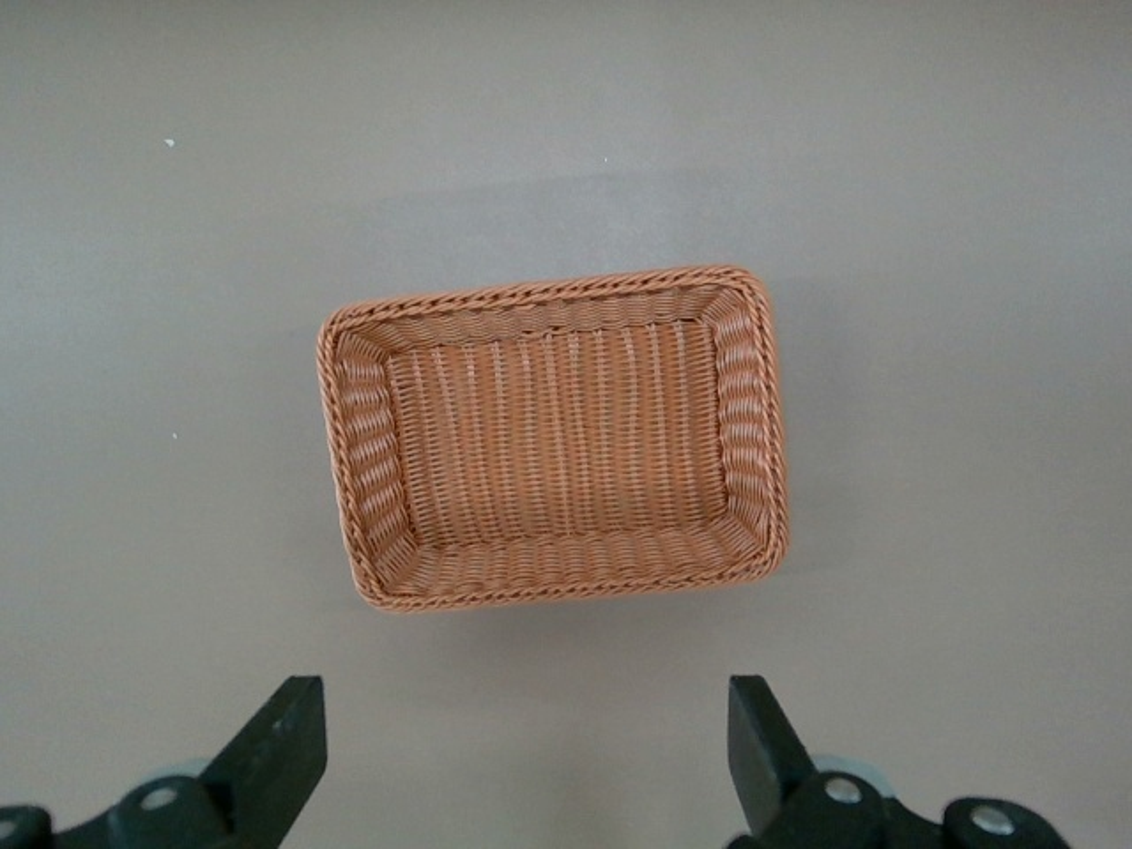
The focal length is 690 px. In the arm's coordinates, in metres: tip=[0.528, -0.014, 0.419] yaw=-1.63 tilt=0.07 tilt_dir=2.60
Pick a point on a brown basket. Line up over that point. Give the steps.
Brown basket: at (568, 437)
Going straight down, the gripper lands at: (576, 430)
Error right in the picture ≈ -0.007 m
Error up in the picture ≈ -0.005 m
Picture right, in the arm's axes = (cos(yaw), sin(yaw)) = (cos(-1.63), sin(-1.63)) = (-0.059, -0.998)
Picture up, in the arm's axes = (-sin(yaw), cos(yaw)) = (0.998, -0.059)
Move = error right × picture right + error up × picture up = -0.007 × (-0.059, -0.998) + (-0.005) × (0.998, -0.059) = (-0.005, 0.007) m
Goal = tip + move = (0.528, -0.014) + (-0.005, 0.007) = (0.523, -0.007) m
Length of the move = √((-0.005)² + 0.007²) = 0.009 m
Already lined up (within 0.02 m)? 0.009 < 0.02, so yes
